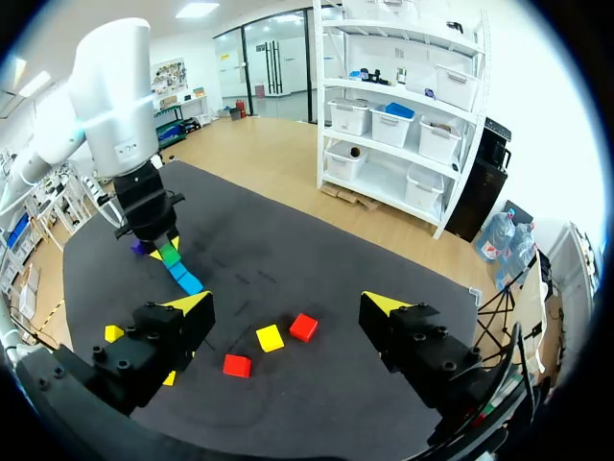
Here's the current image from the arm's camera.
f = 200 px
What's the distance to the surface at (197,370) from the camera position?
~229 millimeters

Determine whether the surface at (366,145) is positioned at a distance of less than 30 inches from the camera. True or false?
false

